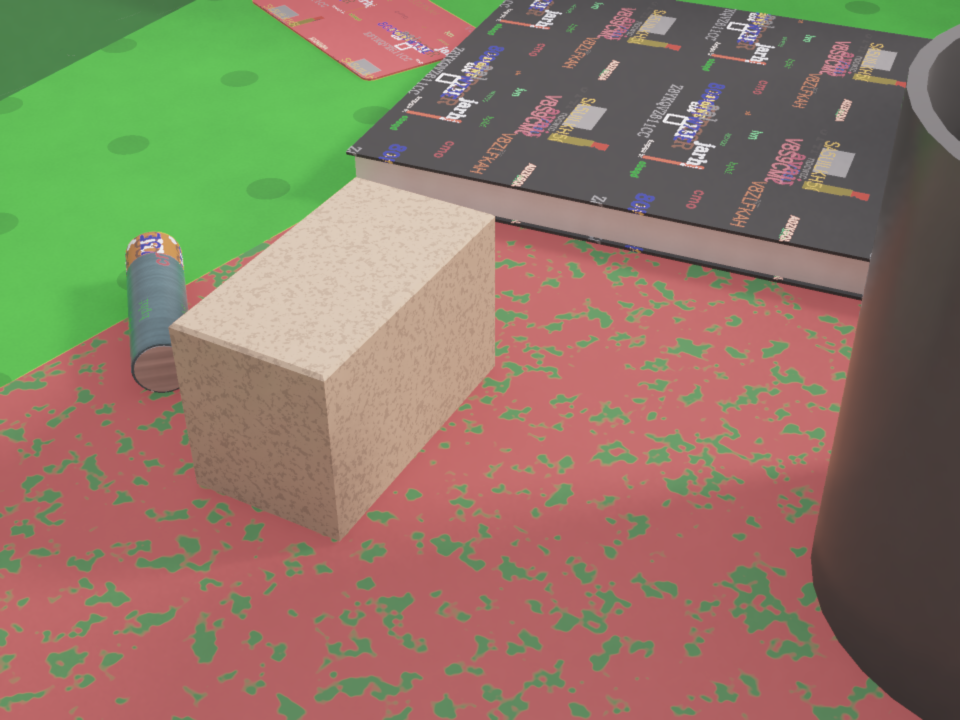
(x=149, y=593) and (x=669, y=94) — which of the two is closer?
(x=149, y=593)

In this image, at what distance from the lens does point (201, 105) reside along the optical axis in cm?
42.7

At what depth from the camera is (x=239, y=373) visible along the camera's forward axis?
254 mm

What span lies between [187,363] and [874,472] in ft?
0.43

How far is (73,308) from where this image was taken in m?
0.34

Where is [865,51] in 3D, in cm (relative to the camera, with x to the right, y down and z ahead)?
(12.4, -9.9, 42.6)

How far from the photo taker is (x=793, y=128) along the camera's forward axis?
0.38 m

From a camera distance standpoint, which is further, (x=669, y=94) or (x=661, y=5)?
(x=661, y=5)

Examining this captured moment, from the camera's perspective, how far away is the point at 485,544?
0.27 m

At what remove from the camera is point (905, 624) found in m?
0.23

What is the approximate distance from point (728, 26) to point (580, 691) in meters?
0.27

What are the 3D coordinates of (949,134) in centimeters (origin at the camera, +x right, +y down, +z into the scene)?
(6.8, -3.2, 19.0)

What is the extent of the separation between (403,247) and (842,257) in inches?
4.74

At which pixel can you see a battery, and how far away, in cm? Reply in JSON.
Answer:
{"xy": [154, 308], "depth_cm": 31.0}

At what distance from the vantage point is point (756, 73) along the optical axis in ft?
1.36

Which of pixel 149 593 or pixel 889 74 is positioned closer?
pixel 149 593

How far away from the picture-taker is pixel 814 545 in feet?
0.85

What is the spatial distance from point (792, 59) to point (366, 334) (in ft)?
0.74
